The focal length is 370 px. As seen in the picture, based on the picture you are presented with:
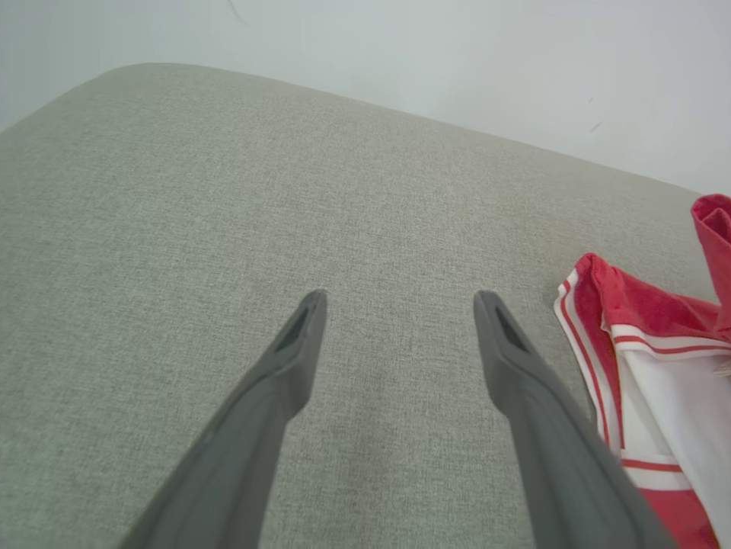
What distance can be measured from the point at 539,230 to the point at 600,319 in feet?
0.31

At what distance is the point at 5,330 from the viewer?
0.578ft

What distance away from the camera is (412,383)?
0.18 meters

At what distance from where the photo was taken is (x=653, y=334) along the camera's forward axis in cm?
20.0

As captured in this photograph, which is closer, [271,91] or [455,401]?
[455,401]

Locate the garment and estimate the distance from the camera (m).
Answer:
[671, 390], 0.180 m

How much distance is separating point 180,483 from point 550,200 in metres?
0.33

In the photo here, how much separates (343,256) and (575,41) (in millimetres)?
513

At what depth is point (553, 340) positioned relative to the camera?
0.21 meters

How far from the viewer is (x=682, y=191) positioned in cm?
42.7

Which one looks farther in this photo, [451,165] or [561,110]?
[561,110]

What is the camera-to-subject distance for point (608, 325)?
195 mm

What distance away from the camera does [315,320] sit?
0.10m

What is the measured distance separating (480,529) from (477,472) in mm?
22

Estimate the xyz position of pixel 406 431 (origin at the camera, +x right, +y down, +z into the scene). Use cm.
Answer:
(1.9, 7.3, 17.3)

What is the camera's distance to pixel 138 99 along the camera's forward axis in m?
0.33

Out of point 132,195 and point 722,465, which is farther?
point 132,195

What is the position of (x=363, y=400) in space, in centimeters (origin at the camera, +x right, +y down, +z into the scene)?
(-0.1, 6.0, 17.8)
